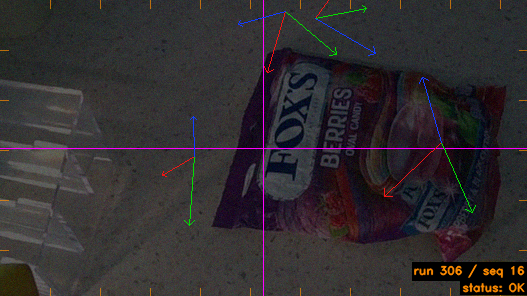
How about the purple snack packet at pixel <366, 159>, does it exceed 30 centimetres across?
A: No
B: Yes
A
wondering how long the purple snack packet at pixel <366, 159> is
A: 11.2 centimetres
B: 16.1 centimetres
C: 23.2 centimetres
B
